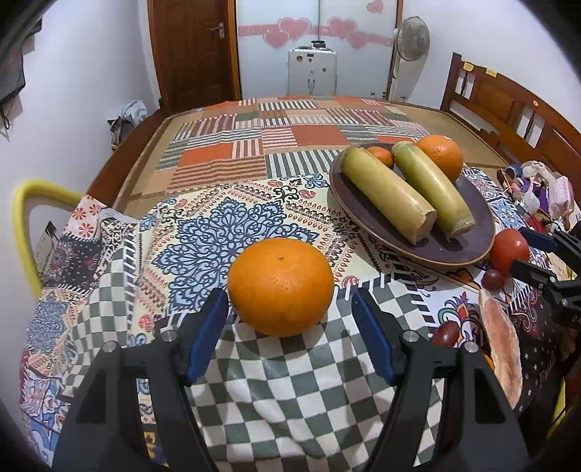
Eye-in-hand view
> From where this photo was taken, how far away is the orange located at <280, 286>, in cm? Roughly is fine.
11 centimeters.
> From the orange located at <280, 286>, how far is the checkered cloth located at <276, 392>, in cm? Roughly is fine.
7 centimeters.
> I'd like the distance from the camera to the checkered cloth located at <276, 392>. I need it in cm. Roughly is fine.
11 centimeters.
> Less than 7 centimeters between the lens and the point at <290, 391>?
No.
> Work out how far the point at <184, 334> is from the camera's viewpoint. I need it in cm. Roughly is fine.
7 centimeters.
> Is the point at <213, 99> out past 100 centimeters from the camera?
Yes.
